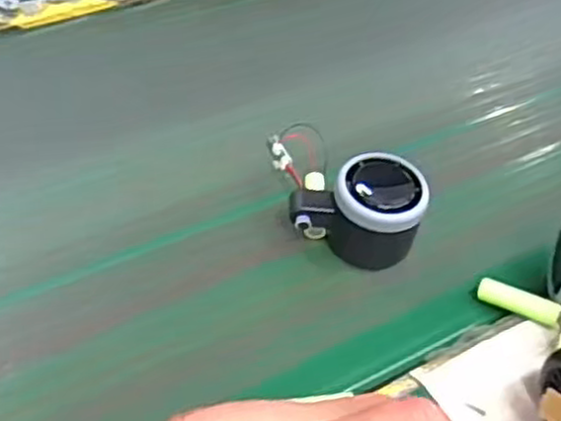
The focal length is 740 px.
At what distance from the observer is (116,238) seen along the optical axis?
0.479 metres

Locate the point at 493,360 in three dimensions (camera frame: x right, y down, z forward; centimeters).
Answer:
(12.1, 8.5, 42.7)

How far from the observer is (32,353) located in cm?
43.1

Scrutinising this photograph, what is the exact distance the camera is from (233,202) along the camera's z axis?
50.0 centimetres

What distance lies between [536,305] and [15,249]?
32.4cm

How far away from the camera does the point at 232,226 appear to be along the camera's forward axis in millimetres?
492

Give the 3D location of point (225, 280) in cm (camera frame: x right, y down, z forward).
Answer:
(-3.6, 4.5, 47.8)

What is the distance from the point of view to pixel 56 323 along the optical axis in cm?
44.5

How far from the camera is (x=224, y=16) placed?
64.1 cm

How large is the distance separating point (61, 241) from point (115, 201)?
0.146ft

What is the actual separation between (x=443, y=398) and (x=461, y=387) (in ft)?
0.040

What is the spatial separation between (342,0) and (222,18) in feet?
0.457

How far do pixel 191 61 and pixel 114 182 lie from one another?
0.144 meters

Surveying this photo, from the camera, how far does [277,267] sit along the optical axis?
483 millimetres

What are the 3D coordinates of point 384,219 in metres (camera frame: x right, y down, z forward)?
(0.063, 0.005, 0.448)

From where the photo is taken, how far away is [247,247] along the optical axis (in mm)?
488

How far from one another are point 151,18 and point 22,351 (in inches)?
12.27

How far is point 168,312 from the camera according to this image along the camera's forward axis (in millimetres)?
464
